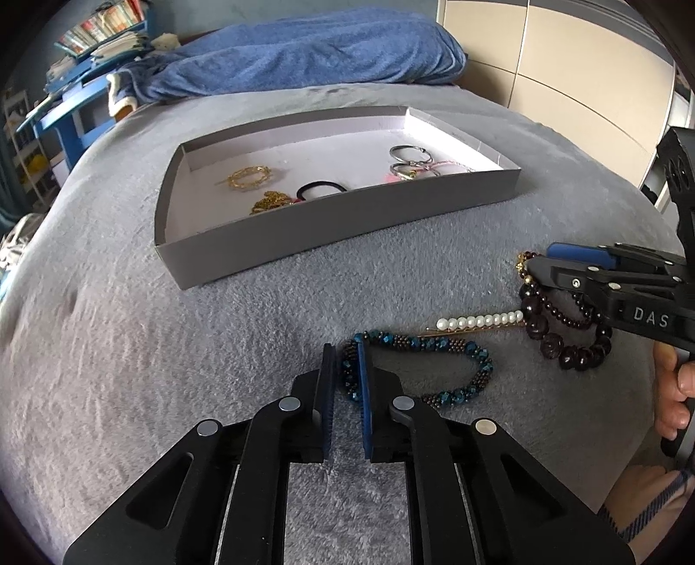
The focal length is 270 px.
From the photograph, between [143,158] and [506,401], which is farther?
[143,158]

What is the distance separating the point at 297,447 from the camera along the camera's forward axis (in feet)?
0.20

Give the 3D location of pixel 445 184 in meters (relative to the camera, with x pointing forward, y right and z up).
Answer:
(0.164, 0.067, 0.070)

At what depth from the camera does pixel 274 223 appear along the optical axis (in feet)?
0.43

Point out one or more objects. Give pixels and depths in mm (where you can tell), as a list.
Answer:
- beige wardrobe [564, 64]
- grey tray [338, 217]: 147 mm
- black hair tie [321, 191]
- blue blanket [304, 57]
- pearl hairpin [477, 322]: 126 mm
- blue beaded bracelet [451, 348]

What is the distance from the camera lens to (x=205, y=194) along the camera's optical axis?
0.665 ft

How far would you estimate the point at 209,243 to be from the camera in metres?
0.12

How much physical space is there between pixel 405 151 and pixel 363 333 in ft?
0.76

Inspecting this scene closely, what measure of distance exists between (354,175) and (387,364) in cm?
17.2

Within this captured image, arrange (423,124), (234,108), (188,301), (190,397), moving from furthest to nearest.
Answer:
(234,108), (423,124), (188,301), (190,397)

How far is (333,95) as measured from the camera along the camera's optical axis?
0.48 meters

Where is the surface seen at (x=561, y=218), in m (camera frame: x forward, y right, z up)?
(0.211, 0.229, 0.074)

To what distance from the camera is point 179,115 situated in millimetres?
467

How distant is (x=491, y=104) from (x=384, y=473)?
102.0 centimetres

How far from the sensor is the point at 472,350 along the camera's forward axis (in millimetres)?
117

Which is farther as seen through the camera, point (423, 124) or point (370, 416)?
point (423, 124)

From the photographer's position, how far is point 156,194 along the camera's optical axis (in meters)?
0.21

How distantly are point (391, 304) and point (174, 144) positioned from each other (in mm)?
426
